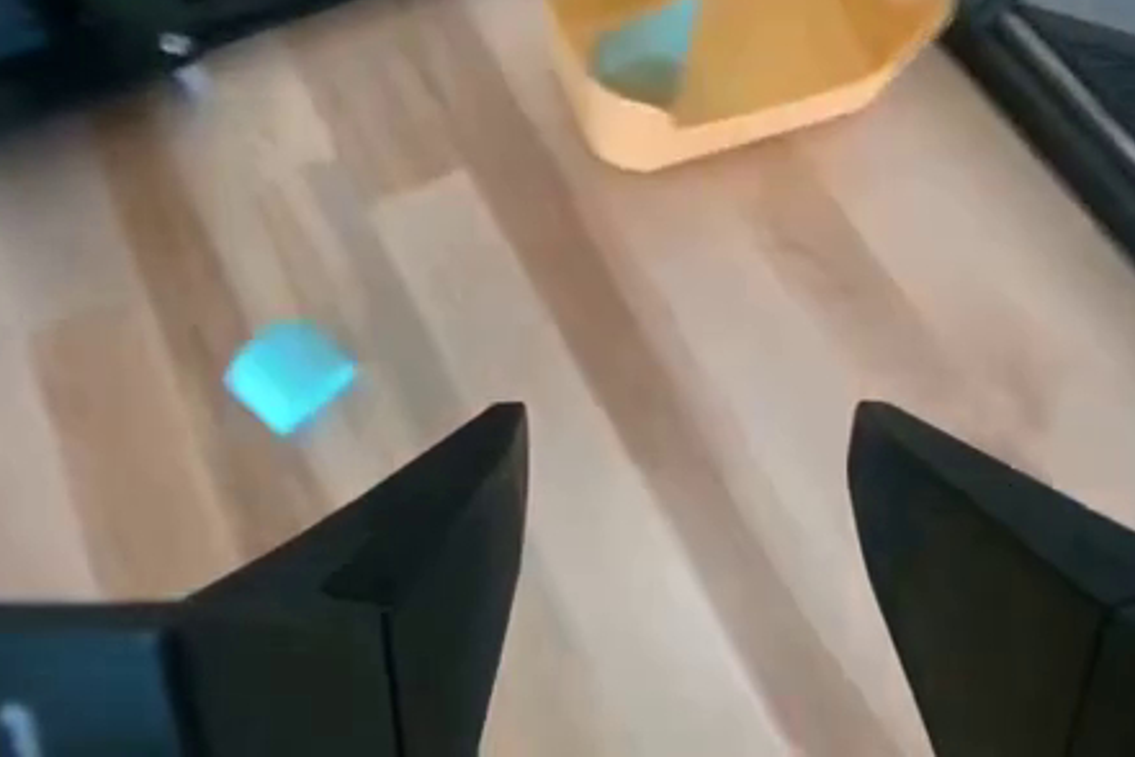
1. Quick check: is the cyan block at (294, 372) too wide for fingers that open to 7 cm? Write 1 for yes and 0 for no.
0
2. With the wrist camera held in place, toward which side should the cyan block at (294, 372) be moved to centre it horizontally in the image?
Right
